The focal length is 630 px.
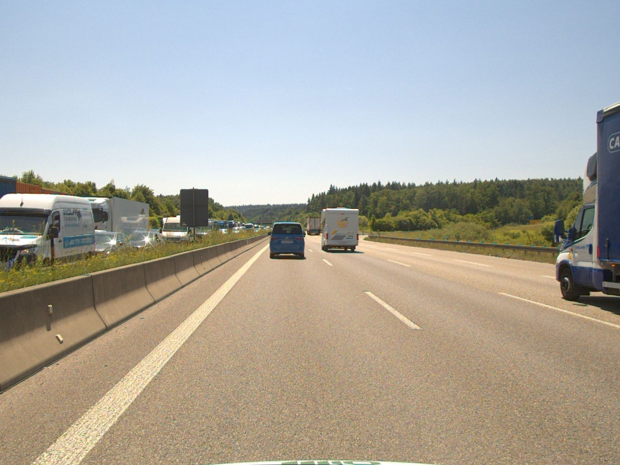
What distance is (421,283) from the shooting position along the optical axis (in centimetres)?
1767

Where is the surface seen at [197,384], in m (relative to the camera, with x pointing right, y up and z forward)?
(-1.08, -1.38, 5.98)

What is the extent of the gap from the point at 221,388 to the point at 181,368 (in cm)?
101

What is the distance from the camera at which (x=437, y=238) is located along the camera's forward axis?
2357 inches

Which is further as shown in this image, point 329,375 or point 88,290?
point 88,290

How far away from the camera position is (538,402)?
18.3ft

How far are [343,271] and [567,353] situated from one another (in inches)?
576

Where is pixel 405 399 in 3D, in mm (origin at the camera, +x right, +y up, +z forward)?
(843, -1404, 5533)

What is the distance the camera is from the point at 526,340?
8.63 m

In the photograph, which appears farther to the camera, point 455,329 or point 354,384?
point 455,329

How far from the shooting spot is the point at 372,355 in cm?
752

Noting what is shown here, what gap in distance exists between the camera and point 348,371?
6.63 m

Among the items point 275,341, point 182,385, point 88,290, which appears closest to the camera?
point 182,385

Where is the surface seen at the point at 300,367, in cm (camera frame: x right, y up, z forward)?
(-11, -141, 686)

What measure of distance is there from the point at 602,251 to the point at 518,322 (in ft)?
13.8

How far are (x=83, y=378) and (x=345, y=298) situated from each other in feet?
26.2

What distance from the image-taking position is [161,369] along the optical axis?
659 centimetres

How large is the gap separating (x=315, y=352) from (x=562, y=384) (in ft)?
9.23

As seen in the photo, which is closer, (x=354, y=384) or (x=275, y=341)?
(x=354, y=384)

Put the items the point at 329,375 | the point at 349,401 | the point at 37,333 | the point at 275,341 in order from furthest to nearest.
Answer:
the point at 275,341
the point at 37,333
the point at 329,375
the point at 349,401

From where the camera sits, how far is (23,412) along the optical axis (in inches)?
194

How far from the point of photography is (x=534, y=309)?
12176 millimetres

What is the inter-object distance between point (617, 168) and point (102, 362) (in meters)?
10.5
